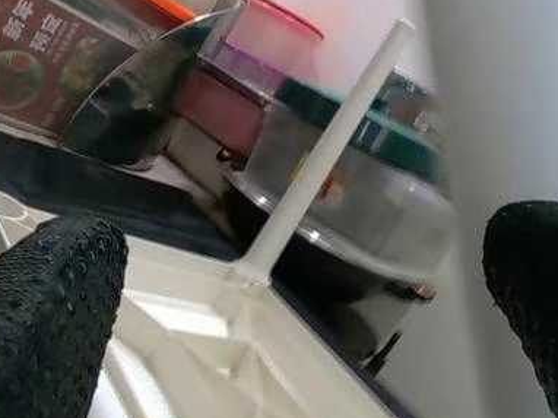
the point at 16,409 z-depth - 62 millimetres
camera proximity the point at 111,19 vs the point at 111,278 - The point at 111,278
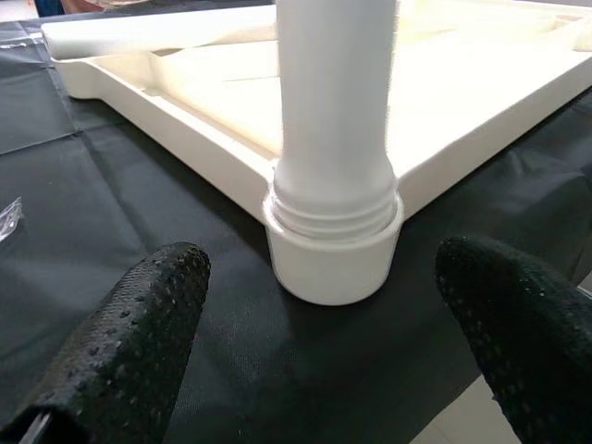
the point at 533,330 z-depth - 65 millimetres
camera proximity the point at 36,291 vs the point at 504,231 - The point at 36,291
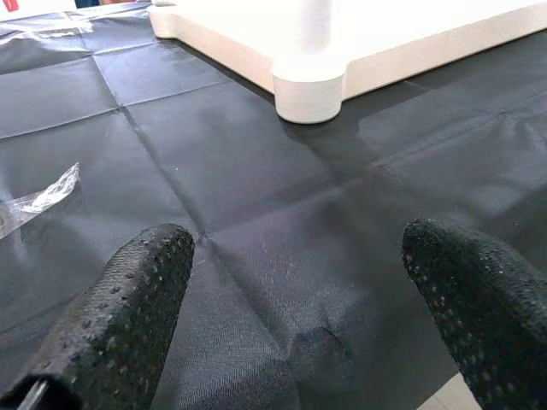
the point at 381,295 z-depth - 162 millimetres
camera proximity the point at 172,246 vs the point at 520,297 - The point at 520,297
